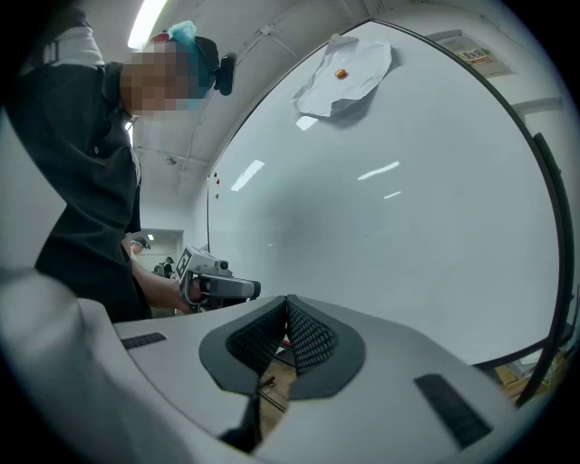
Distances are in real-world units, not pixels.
- So how far is the spot at (404, 186) from the spot at (228, 135)?
- approx. 2418 millimeters
- Need the farther of the spot at (305, 283) and the spot at (180, 303) from the camera.
- the spot at (305, 283)
- How far is the spot at (343, 252) from me, looking through this camera?
- approx. 252 millimeters
- Check whether the spot at (399, 291) lies at a greater depth than the spot at (228, 135).
- no
- Report the depth value at the spot at (233, 285).
- approx. 195 millimeters
